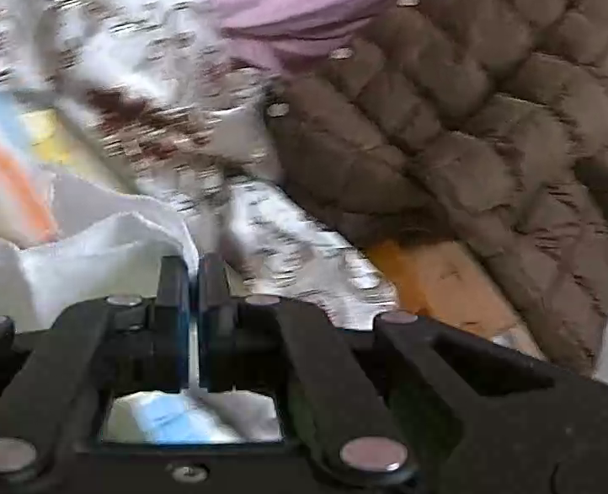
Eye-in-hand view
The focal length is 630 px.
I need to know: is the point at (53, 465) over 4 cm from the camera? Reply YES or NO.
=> YES.
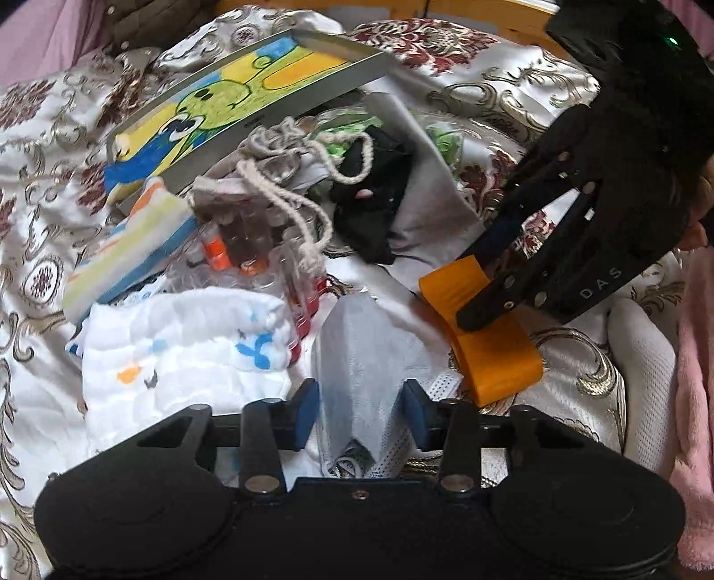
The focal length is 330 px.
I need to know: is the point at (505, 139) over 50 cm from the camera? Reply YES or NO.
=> NO.
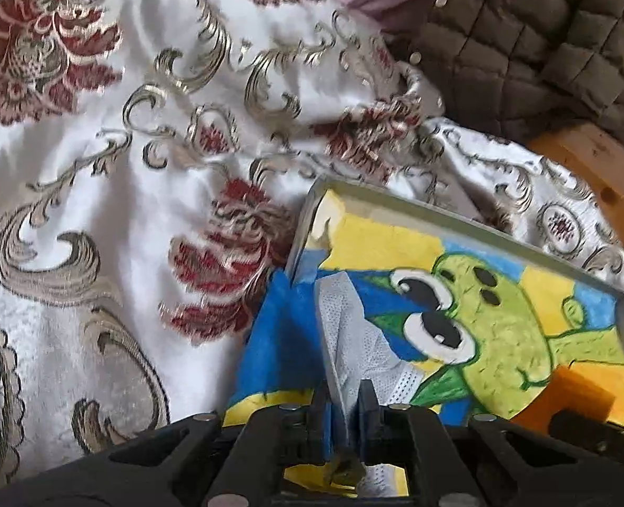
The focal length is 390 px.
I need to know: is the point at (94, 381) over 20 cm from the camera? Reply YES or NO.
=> NO.
